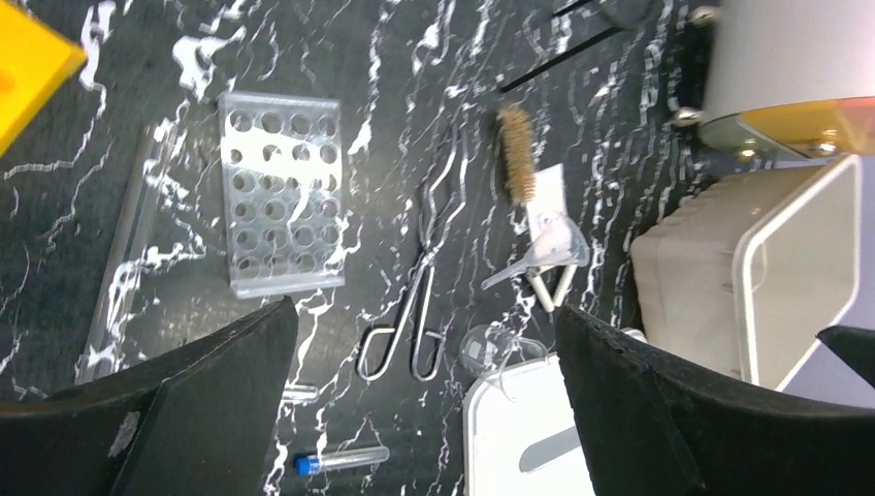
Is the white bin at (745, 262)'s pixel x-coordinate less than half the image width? No.
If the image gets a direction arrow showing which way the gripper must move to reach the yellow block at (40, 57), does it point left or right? Left.
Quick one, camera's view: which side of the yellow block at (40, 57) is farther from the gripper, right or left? Left.
